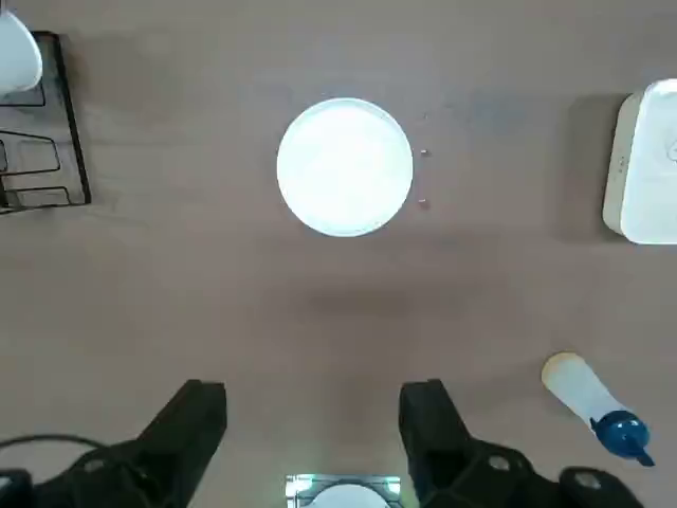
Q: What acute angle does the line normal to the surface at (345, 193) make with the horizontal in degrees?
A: 86
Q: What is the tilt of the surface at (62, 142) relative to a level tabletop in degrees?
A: 0
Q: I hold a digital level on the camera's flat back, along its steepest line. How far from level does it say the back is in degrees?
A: 14
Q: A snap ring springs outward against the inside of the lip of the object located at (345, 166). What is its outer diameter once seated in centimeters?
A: 17.1
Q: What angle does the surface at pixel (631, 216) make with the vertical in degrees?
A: 88
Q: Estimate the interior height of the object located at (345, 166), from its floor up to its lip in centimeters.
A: 1.6
